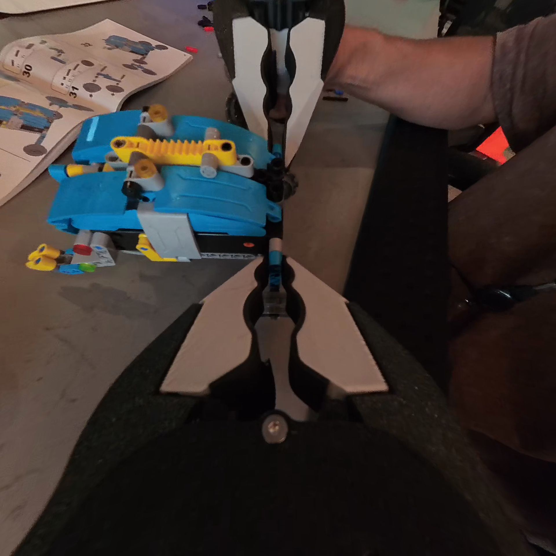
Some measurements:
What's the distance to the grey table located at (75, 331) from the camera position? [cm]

16.1 centimeters

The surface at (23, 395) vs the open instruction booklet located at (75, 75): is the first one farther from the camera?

no

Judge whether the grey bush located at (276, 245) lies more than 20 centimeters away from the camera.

no

